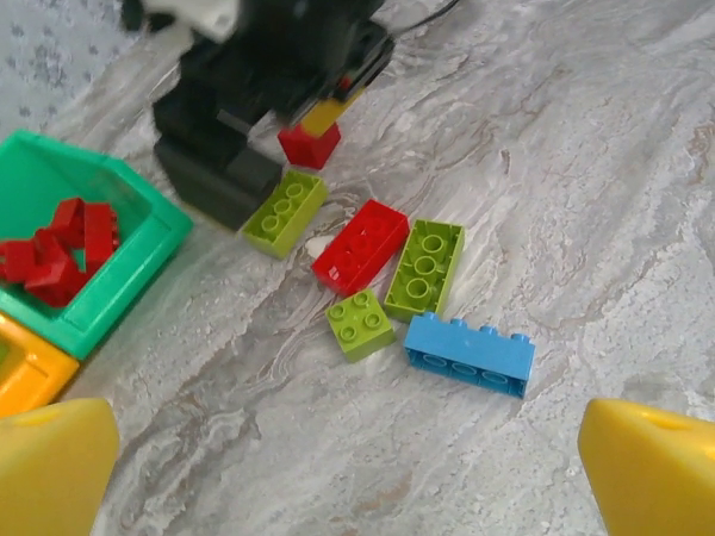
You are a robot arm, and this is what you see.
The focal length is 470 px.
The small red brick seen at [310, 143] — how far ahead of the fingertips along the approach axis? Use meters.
0.290
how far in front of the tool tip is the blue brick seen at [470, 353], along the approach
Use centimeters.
12.3
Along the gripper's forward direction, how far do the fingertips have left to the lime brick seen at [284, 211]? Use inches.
10.1
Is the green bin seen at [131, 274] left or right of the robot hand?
left
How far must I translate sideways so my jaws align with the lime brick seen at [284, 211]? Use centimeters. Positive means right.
-4.5
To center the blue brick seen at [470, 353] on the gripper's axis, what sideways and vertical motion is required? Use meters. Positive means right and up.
[+0.063, -0.077]
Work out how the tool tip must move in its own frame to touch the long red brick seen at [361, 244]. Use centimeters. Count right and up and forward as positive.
[+1.1, -5.6, +20.7]
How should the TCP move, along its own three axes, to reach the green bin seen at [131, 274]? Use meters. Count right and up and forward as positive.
[-0.148, -0.082, +0.213]
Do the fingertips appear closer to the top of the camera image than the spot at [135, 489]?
yes
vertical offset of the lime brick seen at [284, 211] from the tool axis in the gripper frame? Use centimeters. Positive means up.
-5.2
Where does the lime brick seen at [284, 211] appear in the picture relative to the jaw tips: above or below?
above
